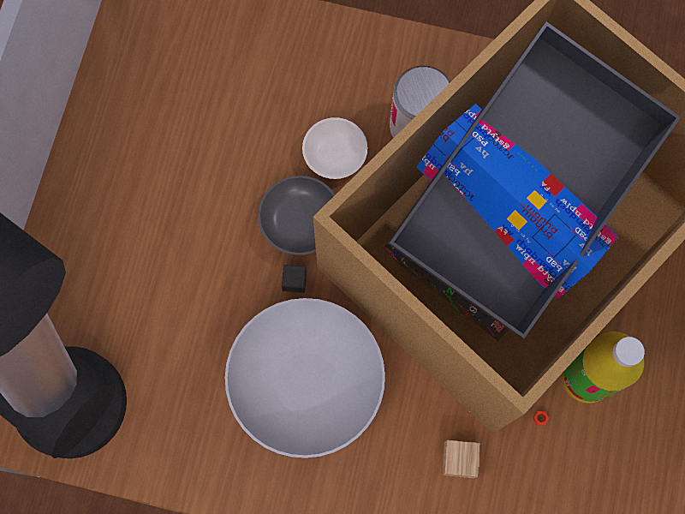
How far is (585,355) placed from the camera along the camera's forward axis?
3.730ft

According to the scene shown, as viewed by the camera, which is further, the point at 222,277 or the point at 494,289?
the point at 222,277

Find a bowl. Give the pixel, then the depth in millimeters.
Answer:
[335, 148], 1329 millimeters

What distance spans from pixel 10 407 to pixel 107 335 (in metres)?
0.197

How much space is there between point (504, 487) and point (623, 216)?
1.247 ft

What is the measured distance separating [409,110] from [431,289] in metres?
0.224

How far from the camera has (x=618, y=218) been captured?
130.7cm

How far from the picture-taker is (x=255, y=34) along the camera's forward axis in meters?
1.376

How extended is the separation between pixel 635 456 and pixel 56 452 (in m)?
0.681

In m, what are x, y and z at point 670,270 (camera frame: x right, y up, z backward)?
(0.417, -0.017, -1.292)

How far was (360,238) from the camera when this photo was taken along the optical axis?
4.262 feet

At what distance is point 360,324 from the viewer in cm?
120.6

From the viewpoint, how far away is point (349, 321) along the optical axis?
4.008ft

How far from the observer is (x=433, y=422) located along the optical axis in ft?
4.075

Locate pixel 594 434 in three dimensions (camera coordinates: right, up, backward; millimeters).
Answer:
(308, -217, -1239)

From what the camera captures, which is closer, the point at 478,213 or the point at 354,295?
the point at 478,213

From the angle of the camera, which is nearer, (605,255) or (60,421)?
(60,421)

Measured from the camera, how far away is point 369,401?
47.66 inches
